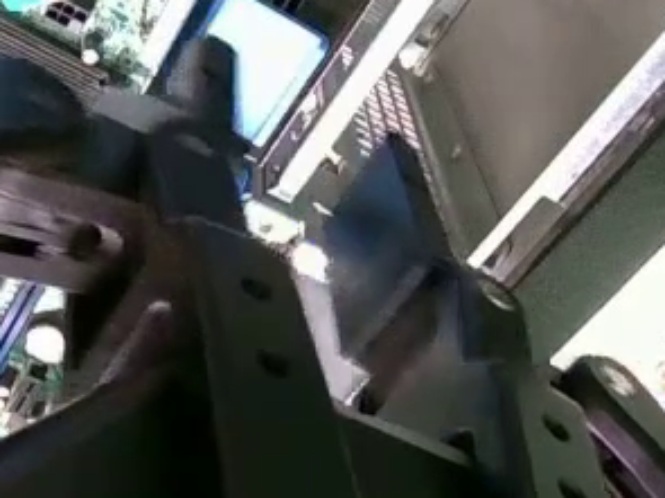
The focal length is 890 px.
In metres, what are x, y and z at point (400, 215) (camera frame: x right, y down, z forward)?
(0.010, -0.005, 0.138)

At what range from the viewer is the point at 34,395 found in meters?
0.40

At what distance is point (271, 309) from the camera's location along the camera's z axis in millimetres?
90

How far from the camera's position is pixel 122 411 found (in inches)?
3.07

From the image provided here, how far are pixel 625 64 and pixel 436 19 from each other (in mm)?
128

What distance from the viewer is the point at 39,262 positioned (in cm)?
10.2

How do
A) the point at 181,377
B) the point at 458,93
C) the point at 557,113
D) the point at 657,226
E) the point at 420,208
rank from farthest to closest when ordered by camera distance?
the point at 458,93 > the point at 557,113 > the point at 657,226 > the point at 420,208 > the point at 181,377

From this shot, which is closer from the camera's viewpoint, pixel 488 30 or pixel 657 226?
pixel 657 226

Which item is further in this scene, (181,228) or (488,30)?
(488,30)

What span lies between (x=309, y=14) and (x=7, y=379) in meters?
0.29

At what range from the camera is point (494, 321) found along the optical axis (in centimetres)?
12.3

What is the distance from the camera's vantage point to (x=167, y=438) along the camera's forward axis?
3.08 inches

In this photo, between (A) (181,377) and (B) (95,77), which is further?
(B) (95,77)

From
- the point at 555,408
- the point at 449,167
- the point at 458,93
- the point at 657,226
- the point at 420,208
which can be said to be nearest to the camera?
the point at 555,408

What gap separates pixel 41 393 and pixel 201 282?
13.41 inches

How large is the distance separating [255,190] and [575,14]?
0.11m

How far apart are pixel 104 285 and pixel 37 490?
0.04m

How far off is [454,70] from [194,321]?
24.1cm

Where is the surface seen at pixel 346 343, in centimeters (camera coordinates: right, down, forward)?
(0.2, 1.4, 13.4)

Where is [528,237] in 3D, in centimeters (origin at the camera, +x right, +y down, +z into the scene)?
(3.9, -0.2, 18.5)

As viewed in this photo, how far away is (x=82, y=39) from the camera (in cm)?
30.8

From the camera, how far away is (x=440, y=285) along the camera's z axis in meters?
0.13

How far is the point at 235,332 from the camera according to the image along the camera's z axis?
84 mm
